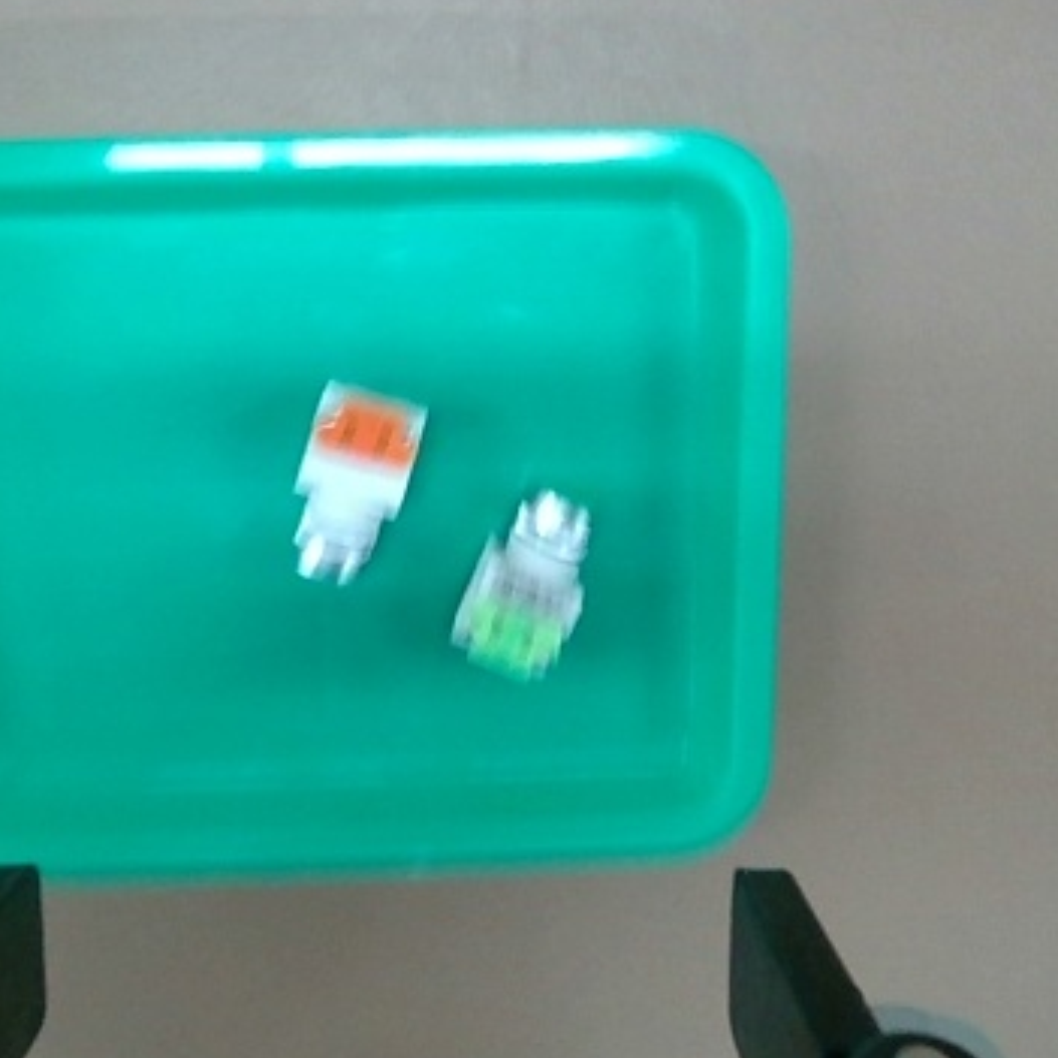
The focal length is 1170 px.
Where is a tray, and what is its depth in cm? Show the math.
Pixel: (34, 471)
Edges: (282, 135), (297, 874)
Span in pixels = √((297 - 282)² + (874 - 135)²) = 739 px
Physical span ≈ 26.1 cm
Distance = focal length · physical span / span in pixels = 1170 · 26.1 / 739 = 41.3 cm
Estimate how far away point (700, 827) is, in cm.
43.0
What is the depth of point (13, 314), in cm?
41.0
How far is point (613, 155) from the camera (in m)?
0.381
